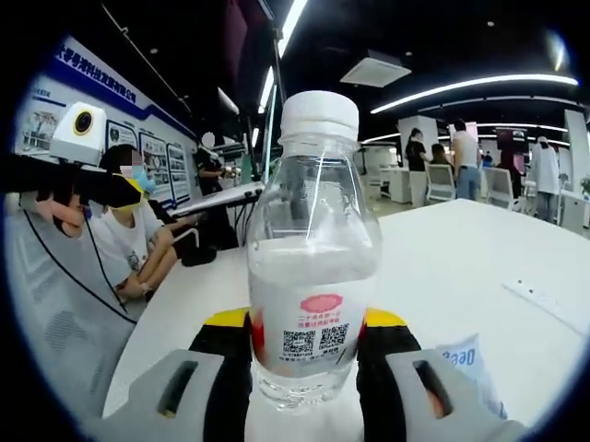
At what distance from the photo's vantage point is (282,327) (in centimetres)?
6.4

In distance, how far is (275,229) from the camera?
0.063 metres

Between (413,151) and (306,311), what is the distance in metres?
3.440

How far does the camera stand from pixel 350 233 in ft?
0.203

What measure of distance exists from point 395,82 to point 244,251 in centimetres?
444.2

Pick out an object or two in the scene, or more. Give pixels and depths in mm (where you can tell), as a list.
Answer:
- table [462,257]: 282 mm
- water bottle [312,267]

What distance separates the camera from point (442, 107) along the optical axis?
371.8cm

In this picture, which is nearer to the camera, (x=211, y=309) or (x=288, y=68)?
(x=211, y=309)

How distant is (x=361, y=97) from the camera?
12.892ft

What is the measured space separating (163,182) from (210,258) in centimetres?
313.4

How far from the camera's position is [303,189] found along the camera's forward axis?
0.063 meters

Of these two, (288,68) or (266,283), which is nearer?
(266,283)

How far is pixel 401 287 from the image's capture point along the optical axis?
0.252 metres

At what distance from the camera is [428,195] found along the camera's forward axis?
239.7cm

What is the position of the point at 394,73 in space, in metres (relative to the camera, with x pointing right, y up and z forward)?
(1.477, 2.470, 2.193)

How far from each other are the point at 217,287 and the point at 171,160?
3653 mm

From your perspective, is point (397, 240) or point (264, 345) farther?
point (397, 240)

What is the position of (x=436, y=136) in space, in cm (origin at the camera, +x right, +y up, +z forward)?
(382.7, 252.5, 421.8)
